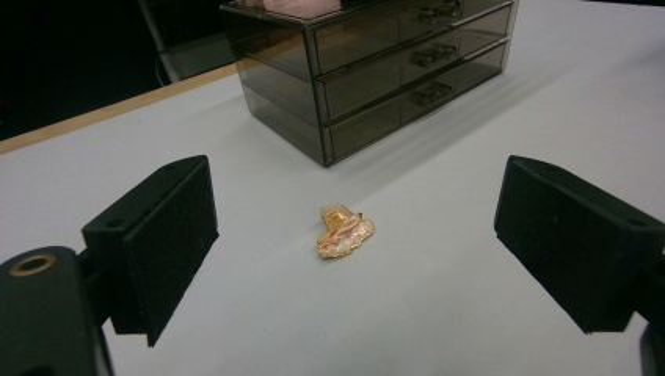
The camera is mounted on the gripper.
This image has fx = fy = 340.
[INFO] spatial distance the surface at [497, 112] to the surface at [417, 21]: 4.5 inches
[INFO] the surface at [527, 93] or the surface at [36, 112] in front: the surface at [527, 93]
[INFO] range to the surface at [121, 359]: 6.5 inches
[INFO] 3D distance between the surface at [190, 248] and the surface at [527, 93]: 13.4 inches
